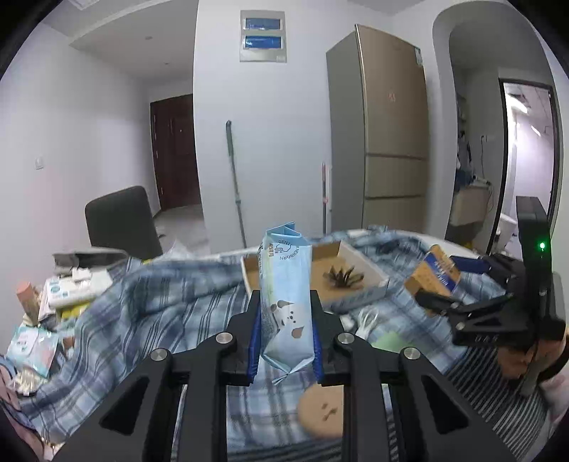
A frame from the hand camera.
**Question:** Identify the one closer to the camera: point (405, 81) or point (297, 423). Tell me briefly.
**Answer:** Point (297, 423).

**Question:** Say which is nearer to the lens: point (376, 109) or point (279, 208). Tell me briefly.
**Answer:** Closer: point (376, 109)

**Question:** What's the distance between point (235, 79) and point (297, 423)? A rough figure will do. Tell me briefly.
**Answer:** roughly 1.64 meters

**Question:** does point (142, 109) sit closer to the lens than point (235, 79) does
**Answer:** no

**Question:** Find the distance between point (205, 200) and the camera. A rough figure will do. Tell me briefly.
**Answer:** 1.42 meters, roughly.

